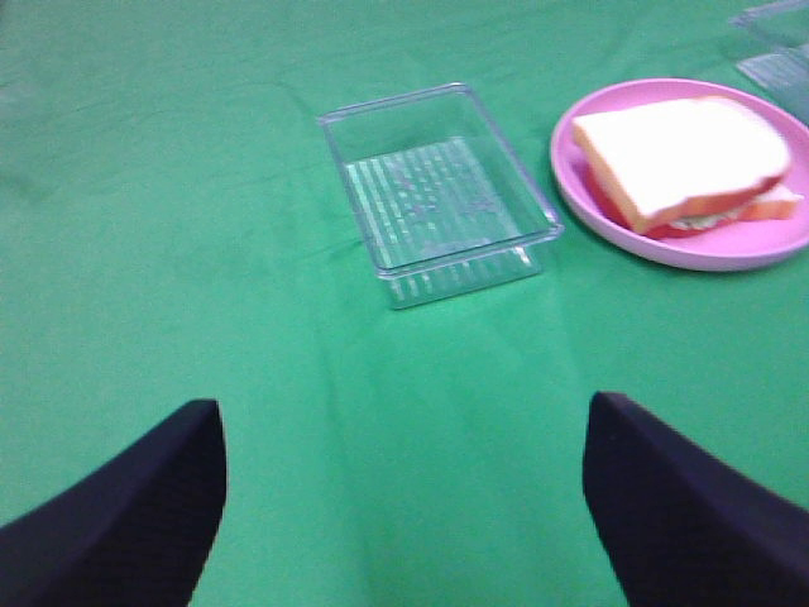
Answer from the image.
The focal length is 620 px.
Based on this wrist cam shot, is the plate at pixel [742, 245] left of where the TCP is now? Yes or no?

no

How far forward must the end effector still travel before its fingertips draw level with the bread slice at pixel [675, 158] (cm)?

35.8 centimeters

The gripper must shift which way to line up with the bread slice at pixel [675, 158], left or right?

right

